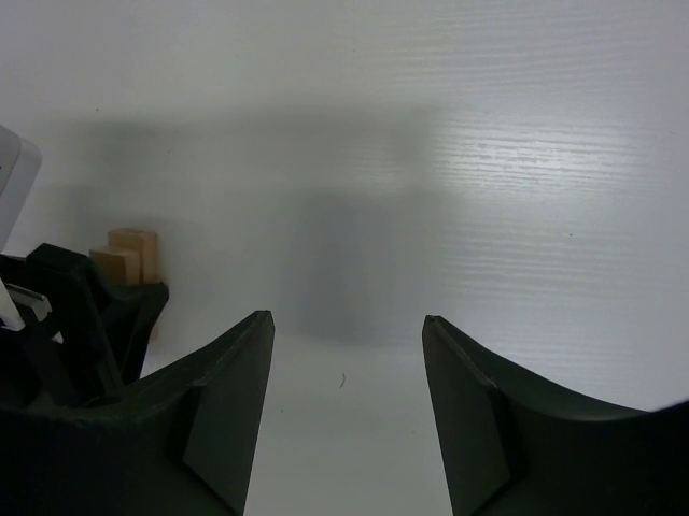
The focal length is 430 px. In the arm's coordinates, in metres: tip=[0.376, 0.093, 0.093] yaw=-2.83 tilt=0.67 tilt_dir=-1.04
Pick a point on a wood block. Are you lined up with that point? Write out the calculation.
Wood block: at (121, 263)
Going straight down, the gripper lands at: (376, 263)
Gap right in the picture ≈ -0.151 m
Gap up in the picture ≈ 0.000 m
Picture right, in the arm's axes = (cos(yaw), sin(yaw)) = (cos(-2.83), sin(-2.83)) = (-0.952, -0.307)
Picture up, in the arm's axes = (-sin(yaw), cos(yaw)) = (0.307, -0.952)
Move = gap right × picture right + gap up × picture up = -0.151 × (-0.952, -0.307) + 0.000 × (0.307, -0.952) = (0.144, 0.046) m
Goal = tip + move = (0.376, 0.093) + (0.144, 0.046) = (0.520, 0.139) m
Distance to move = √(0.144² + 0.046²) = 0.151 m
Lined up (within 0.02 m)? 0.151 ≥ 0.02, so no
